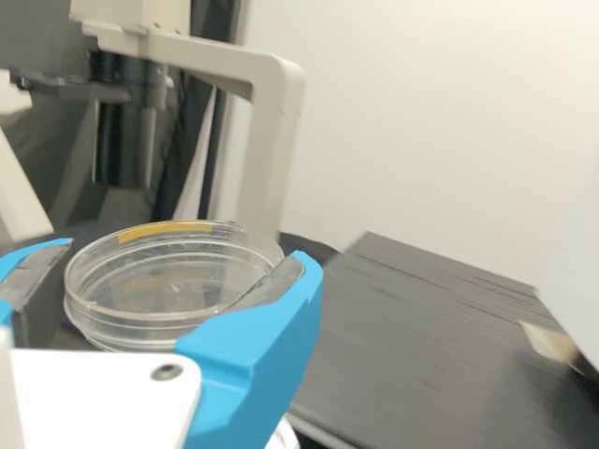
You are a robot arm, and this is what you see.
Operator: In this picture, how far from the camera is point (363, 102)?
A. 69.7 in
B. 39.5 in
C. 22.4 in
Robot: B
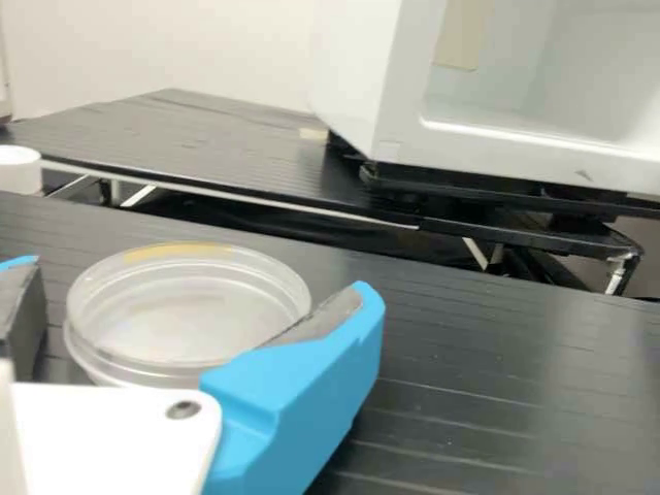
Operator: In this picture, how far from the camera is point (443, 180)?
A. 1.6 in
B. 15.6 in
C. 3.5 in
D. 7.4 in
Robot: B
